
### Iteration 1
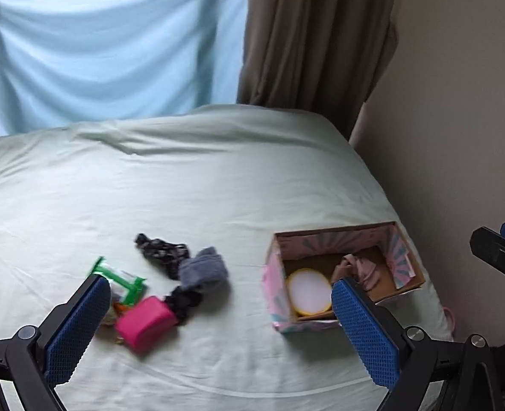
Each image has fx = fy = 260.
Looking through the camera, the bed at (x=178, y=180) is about 0.718 metres away.
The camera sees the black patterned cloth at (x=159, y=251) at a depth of 0.529 metres.

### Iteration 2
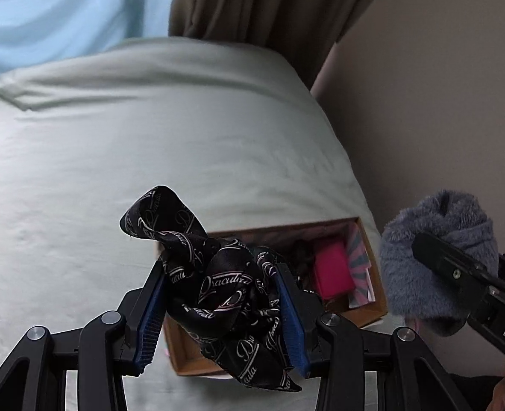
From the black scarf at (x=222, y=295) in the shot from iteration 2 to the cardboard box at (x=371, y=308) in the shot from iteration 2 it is 0.357 metres.
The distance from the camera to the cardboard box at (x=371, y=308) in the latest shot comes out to 0.367 metres.
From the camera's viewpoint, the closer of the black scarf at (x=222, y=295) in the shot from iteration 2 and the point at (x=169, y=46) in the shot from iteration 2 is the black scarf at (x=222, y=295) in the shot from iteration 2.
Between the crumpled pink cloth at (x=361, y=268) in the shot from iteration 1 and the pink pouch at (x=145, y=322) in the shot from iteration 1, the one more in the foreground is the pink pouch.
